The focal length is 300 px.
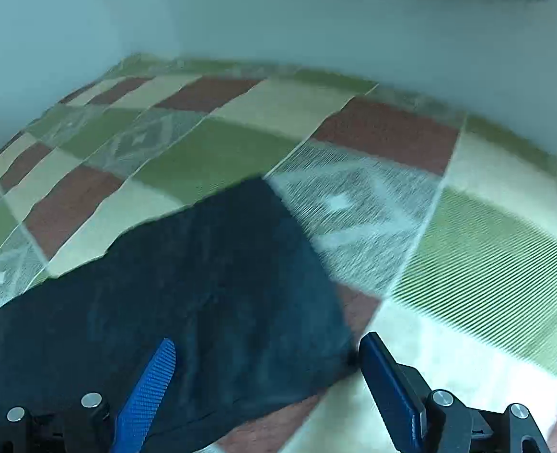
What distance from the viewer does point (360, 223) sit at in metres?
0.162

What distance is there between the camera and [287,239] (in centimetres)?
15.9

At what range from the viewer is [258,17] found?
345 millimetres

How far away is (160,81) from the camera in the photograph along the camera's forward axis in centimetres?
38.5

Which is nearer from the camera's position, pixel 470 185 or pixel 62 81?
pixel 470 185

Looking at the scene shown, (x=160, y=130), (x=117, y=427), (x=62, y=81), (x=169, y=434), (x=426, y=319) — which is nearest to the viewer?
(x=117, y=427)

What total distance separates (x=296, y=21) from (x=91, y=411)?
0.422 meters

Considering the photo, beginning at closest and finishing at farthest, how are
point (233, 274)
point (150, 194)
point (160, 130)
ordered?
1. point (233, 274)
2. point (150, 194)
3. point (160, 130)

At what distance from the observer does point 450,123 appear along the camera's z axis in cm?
23.0

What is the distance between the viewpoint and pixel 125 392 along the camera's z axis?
65mm

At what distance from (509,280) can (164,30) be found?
0.645 meters

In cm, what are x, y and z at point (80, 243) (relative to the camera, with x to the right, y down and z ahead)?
(-14.9, 0.8, 18.7)

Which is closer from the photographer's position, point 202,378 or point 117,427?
point 117,427

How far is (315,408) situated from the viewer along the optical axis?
0.336 feet

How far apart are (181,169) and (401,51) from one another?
26.9 centimetres

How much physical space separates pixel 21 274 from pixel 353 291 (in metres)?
0.258

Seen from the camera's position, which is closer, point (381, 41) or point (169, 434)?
point (169, 434)

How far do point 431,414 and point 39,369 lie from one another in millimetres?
200

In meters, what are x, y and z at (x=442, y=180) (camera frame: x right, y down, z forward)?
(0.111, -0.034, 0.178)

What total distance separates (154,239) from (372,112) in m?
0.209

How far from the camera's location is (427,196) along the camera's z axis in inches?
6.64

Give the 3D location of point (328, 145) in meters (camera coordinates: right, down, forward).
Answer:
(0.037, -0.062, 0.215)

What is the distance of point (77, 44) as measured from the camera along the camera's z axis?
475mm
